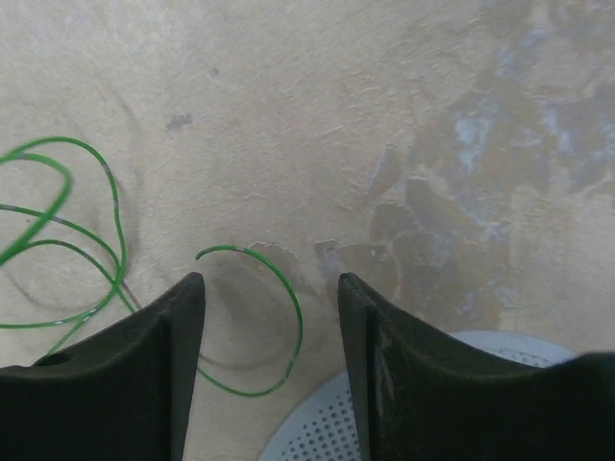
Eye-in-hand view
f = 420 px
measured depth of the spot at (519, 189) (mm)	172
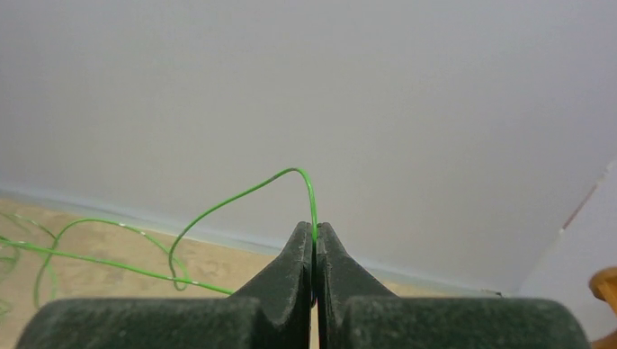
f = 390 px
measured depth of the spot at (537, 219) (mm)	654
